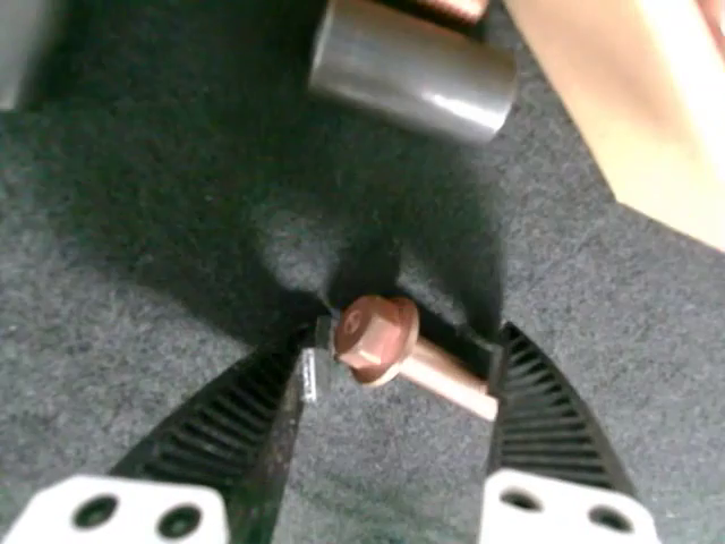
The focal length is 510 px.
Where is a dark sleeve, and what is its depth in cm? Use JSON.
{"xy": [410, 70], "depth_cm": 8.5}
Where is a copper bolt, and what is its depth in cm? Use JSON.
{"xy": [391, 346], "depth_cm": 10.1}
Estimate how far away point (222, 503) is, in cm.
7.1
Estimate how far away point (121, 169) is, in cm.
9.4
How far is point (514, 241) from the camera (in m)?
0.108
